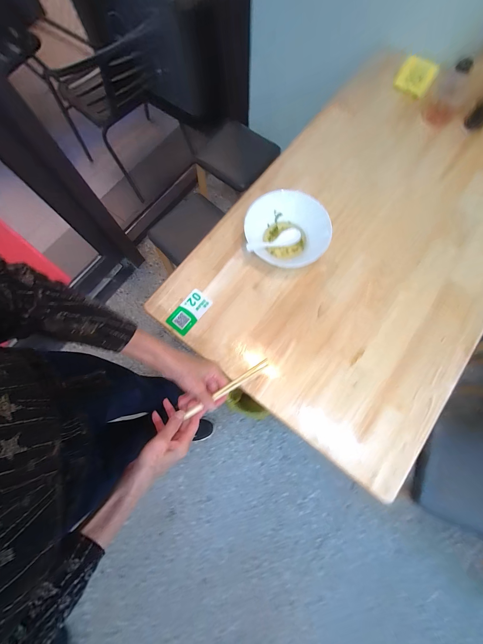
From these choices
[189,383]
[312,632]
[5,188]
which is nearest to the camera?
[189,383]

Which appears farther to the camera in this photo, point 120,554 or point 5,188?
point 5,188

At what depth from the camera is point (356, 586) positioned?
3.503ft

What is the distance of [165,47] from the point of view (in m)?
1.019

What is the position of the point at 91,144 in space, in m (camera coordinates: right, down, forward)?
(-0.831, -0.988, 1.410)

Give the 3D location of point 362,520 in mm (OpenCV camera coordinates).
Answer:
(527, 868, 1111)

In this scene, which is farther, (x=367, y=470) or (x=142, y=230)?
(x=142, y=230)

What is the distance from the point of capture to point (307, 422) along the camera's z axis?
546 mm

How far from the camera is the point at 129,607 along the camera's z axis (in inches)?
40.94

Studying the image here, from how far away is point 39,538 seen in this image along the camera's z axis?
0.231 metres

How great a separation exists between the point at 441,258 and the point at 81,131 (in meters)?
1.727

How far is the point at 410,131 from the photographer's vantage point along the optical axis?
744 millimetres

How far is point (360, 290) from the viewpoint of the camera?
2.036ft

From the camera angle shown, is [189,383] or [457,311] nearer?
[189,383]

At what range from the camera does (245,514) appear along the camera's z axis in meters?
1.126

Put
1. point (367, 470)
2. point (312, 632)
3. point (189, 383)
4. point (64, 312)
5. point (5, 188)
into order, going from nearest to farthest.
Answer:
point (64, 312) < point (189, 383) < point (367, 470) < point (312, 632) < point (5, 188)

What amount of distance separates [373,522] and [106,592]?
1.160 meters

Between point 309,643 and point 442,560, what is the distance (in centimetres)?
64.2

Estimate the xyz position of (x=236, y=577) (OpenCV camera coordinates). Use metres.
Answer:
(-0.023, 1.066, 1.062)

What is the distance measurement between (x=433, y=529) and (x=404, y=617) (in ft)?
1.146

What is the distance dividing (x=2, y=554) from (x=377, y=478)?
1.853 feet

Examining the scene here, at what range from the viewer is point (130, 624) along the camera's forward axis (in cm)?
102.9

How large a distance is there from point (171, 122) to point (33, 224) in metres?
1.138
